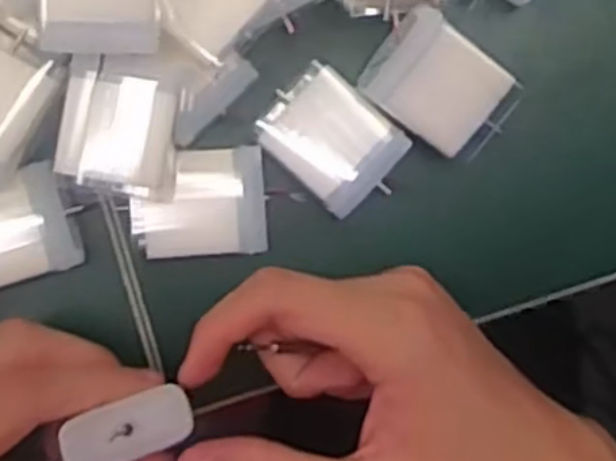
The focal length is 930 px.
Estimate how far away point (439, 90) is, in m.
0.35
